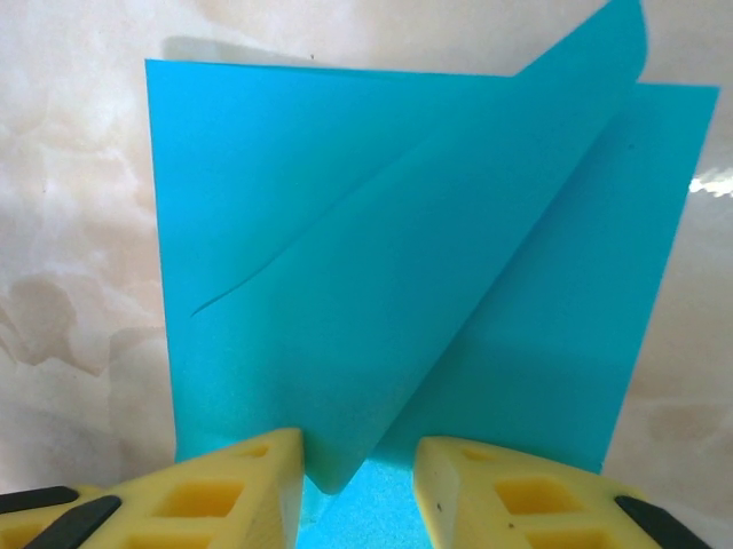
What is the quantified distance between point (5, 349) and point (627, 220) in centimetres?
16.2

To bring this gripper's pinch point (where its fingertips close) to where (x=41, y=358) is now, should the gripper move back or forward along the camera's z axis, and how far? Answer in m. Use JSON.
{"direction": "forward", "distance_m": 0.033}

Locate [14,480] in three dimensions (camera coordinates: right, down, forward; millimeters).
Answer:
(-121, 69, 153)

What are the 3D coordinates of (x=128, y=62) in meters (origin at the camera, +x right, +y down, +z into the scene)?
(-0.046, -0.042, 0.087)

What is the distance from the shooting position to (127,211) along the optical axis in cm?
9.8

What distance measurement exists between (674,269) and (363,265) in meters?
0.047

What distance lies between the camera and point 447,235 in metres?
0.073

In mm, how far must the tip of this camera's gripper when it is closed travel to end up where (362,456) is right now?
2

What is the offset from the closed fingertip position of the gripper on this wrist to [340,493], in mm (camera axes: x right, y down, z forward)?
(-6, 12, 5)

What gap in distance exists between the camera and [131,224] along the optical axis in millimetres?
99

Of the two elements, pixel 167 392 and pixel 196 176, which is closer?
pixel 196 176

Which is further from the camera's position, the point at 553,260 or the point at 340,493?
the point at 340,493

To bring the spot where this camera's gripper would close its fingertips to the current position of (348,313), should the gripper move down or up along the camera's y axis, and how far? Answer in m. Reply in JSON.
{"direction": "up", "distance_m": 0.029}

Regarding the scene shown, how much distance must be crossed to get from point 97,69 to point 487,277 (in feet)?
0.285

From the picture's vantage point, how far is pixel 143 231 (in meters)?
0.098

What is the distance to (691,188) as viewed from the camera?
0.199ft

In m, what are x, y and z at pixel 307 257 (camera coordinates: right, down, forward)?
(-0.011, -0.004, 0.082)

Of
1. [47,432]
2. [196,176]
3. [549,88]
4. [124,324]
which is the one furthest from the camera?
[47,432]

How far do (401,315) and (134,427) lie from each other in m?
0.086

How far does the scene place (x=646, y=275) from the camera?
0.066 meters

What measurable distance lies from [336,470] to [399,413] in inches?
0.82

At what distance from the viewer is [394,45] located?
0.069m

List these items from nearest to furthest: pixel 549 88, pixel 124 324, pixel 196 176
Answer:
pixel 549 88
pixel 196 176
pixel 124 324

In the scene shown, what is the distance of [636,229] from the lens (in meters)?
0.064

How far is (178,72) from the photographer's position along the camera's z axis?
0.272ft

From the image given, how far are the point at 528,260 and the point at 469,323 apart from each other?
0.015 meters
